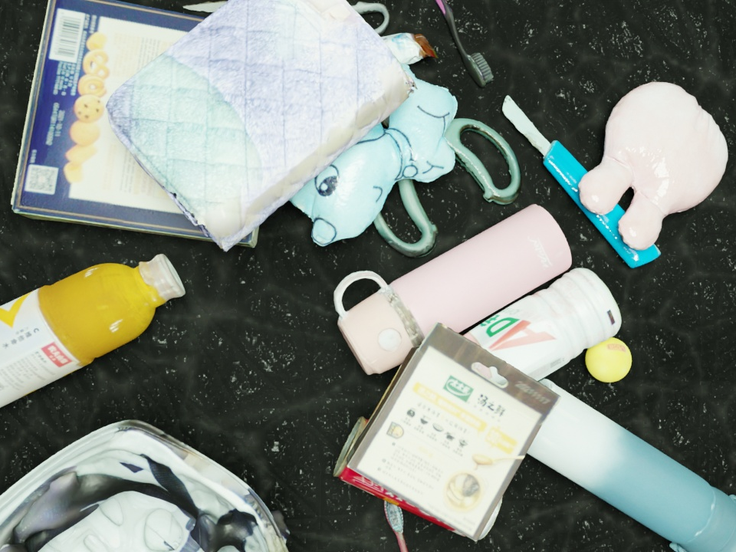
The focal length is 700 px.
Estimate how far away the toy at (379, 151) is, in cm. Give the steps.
Edges: (447, 90), (316, 244)
Physical size across the line of sight ≈ 16.9 cm
Apparent size = √((447 − 316)² + (244 − 90)²) = 202 px
Distance from the camera = focal length × physical size / apparent size = 700 × 16.9 / 202 = 58.6 cm
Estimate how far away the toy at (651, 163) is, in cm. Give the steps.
Edges: (698, 102), (590, 211)
Physical size across the line of sight ≈ 14.0 cm
Apparent size = √((698 − 590)² + (211 − 102)²) = 153 px
Distance from the camera = focal length × physical size / apparent size = 700 × 14.0 / 153 = 64.1 cm
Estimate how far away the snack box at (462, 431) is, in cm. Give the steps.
Edges: (486, 349), (403, 507)
Physical size across the line of sight ≈ 13.6 cm
Apparent size = √((486 − 403)² + (507 − 349)²) = 178 px
Distance from the camera = focal length × physical size / apparent size = 700 × 13.6 / 178 = 53.5 cm
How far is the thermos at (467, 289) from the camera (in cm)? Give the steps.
Edges: (342, 335), (560, 226)
Physical size across the line of sight ≈ 20.6 cm
Apparent size = √((560 − 342)² + (335 − 226)²) = 244 px
Distance from the camera = focal length × physical size / apparent size = 700 × 20.6 / 244 = 59.1 cm
